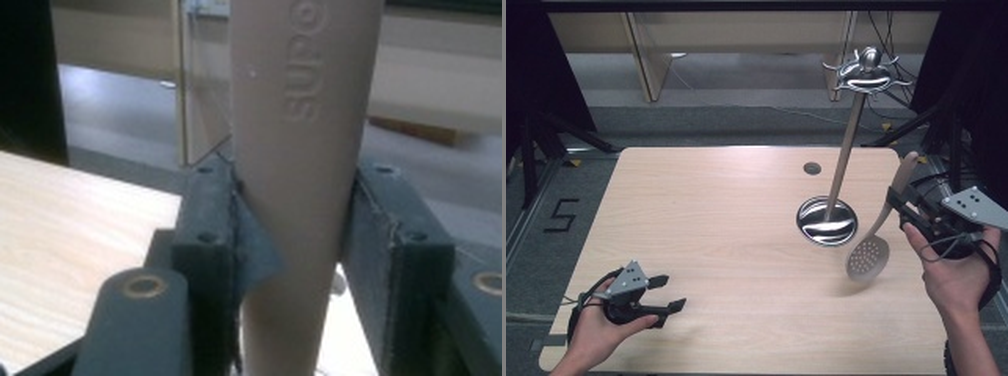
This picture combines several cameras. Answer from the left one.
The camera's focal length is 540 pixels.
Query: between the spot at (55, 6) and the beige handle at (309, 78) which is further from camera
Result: The spot at (55, 6)
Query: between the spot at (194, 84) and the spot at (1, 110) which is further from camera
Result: The spot at (194, 84)
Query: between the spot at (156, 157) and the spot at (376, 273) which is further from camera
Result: The spot at (156, 157)
